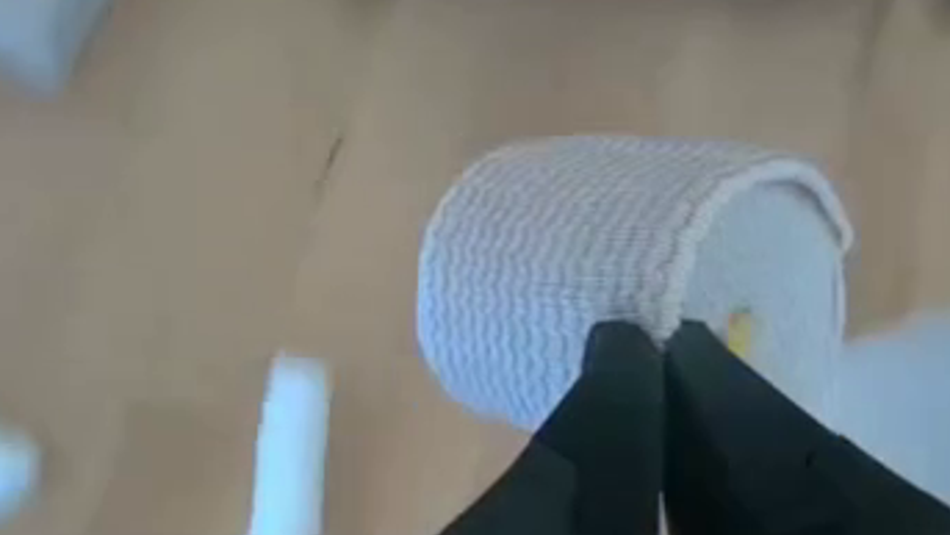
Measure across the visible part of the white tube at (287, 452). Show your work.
Real size ≈ 2.6 cm
Endpoints: (255, 450), (321, 456)
Apparent size = √((321 − 255)² + (456 − 450)²) = 66 px
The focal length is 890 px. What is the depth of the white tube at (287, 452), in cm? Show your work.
Distance from the camera = focal length × real size ÷ apparent size = 890 × 2.6 ÷ 66 = 35.1 cm
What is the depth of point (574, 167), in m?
0.133
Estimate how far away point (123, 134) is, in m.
0.377
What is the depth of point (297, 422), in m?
0.354
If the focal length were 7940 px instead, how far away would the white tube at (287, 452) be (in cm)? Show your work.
Distance from the camera = focal length × real size ÷ apparent size = 7940 × 2.6 ÷ 66 = 312.8 cm
